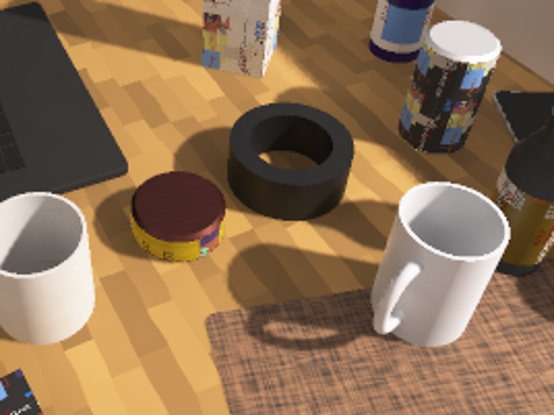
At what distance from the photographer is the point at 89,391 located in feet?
1.734

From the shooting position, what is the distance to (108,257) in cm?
61.3

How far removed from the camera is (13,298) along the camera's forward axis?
501mm

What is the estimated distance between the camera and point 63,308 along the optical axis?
52.5cm

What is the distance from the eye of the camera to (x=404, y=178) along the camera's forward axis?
72.2 cm

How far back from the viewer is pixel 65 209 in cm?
54.2

